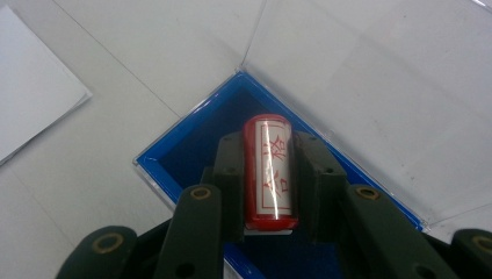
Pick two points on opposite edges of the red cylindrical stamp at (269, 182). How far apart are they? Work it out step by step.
Actual span ≈ 4.5 cm
Opposite edges: (268, 114), (271, 230)
Span in the image = √((271 - 268)² + (230 - 114)²) = 116 px
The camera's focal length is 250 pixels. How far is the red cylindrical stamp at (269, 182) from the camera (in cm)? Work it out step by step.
Distance = focal length · actual span / span in the image = 250 · 4.5 / 116 = 9.7 cm
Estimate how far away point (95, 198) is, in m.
0.144
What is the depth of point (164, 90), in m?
0.169
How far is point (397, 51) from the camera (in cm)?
18.4
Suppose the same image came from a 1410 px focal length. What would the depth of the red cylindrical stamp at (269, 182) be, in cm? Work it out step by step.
Distance = focal length · actual span / span in the image = 1410 · 4.5 / 116 = 54.7 cm
